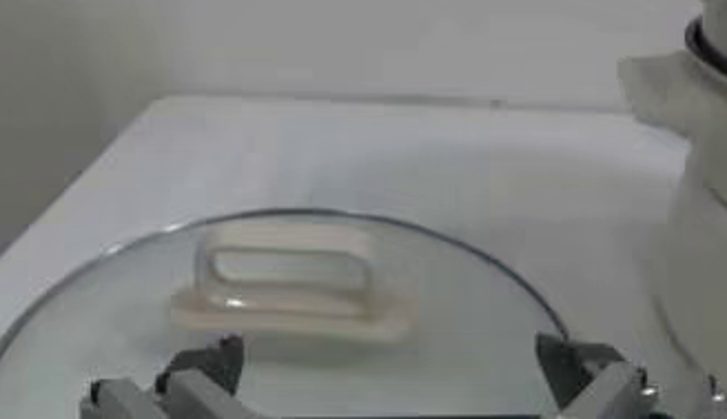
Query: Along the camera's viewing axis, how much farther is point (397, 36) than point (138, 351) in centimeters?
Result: 30.2
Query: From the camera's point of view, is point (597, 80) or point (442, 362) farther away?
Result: point (597, 80)
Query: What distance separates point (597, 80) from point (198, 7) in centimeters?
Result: 37.7
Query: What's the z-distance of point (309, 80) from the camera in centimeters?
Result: 69.3
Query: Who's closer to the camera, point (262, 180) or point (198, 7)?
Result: point (262, 180)
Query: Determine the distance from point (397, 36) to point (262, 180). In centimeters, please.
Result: 21.6
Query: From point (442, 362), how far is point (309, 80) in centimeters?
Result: 39.5
